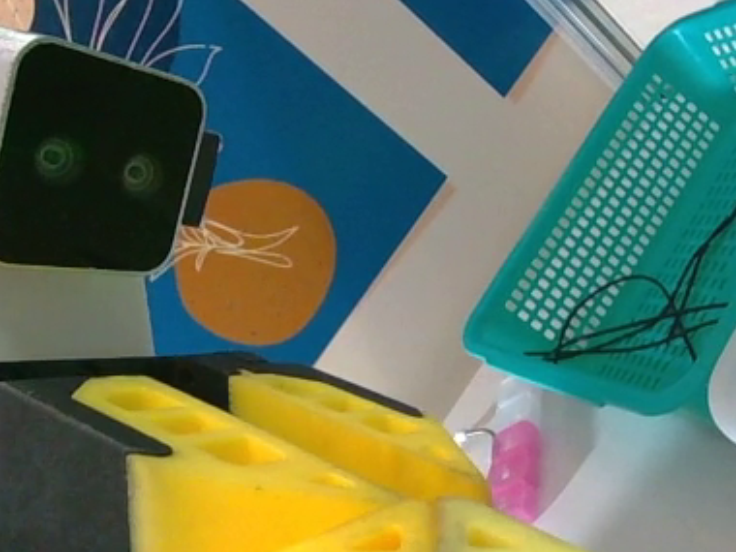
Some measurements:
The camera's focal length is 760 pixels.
camera distance difference the spot at pixel (x=316, y=105) vs the spot at pixel (x=148, y=208) (inches) = 23.2
camera distance difference the spot at pixel (x=663, y=0) vs the spot at pixel (x=316, y=512) (inches) = 25.0
camera distance difference the spot at pixel (x=684, y=64) vs the spot at pixel (x=12, y=225) (inches) = 19.6
the spot at pixel (x=316, y=512)–the spot at pixel (x=316, y=105) distance (inches) = 27.0
